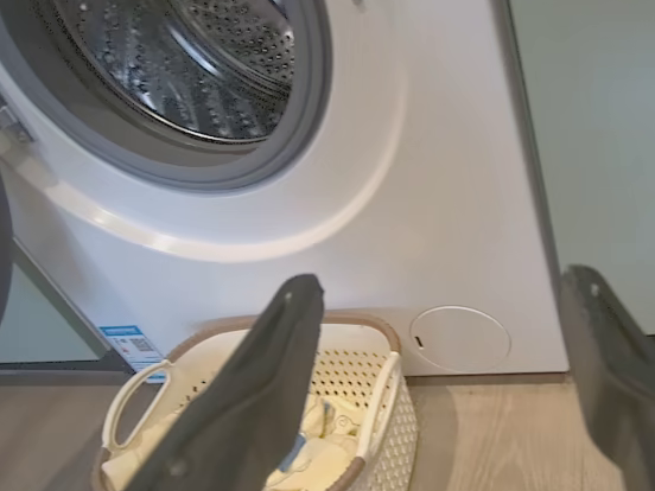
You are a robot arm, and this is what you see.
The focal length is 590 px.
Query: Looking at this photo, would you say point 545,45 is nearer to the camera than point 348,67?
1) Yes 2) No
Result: 1)
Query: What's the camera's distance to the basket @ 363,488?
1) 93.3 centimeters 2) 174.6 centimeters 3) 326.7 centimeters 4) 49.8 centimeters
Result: 4)
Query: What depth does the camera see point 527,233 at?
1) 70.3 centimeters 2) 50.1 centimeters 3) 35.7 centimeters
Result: 2)
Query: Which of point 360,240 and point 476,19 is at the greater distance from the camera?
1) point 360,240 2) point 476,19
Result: 1)
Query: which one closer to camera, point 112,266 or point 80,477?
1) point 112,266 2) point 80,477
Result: 1)
